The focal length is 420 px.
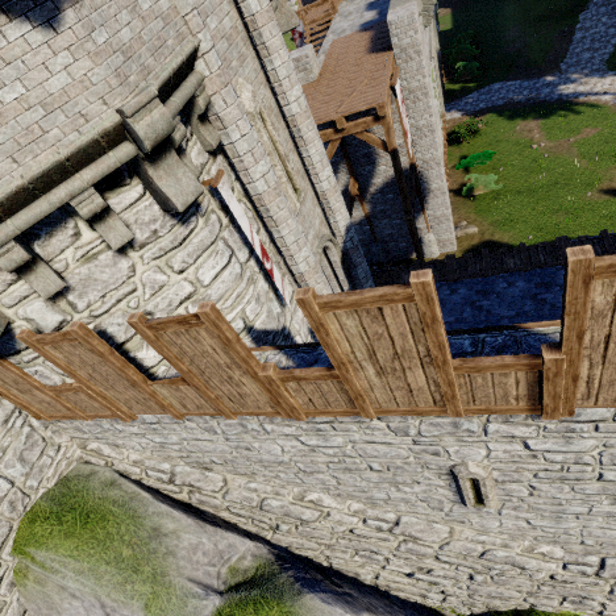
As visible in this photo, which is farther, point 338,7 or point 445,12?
point 445,12

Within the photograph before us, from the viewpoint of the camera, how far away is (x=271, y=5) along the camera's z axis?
901cm

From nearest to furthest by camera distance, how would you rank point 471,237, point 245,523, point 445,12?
point 245,523 < point 471,237 < point 445,12

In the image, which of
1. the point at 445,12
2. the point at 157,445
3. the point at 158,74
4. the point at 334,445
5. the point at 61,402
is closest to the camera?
the point at 158,74

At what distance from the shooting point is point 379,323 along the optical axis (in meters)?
3.84

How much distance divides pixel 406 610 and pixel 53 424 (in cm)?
914

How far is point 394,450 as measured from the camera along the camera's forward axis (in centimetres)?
588

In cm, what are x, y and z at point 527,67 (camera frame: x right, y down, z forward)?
(1594, -1741, 3178)

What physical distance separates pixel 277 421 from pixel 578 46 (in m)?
36.9

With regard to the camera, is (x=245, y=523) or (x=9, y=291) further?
(x=245, y=523)

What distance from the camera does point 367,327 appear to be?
392cm

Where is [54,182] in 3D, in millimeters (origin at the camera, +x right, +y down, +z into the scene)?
(-2835, -1390, 4721)

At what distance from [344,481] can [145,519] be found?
3.89 m

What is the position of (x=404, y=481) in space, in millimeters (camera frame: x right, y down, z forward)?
(1544, 2793, 6666)

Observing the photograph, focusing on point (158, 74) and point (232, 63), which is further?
point (232, 63)

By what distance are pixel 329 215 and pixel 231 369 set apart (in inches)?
281

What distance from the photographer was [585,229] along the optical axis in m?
19.6

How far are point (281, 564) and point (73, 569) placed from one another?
156 inches

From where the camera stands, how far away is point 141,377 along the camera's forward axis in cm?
564

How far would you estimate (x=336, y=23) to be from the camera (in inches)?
844

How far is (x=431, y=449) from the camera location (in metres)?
5.63

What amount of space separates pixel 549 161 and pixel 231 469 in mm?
24666

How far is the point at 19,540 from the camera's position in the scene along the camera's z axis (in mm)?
6939
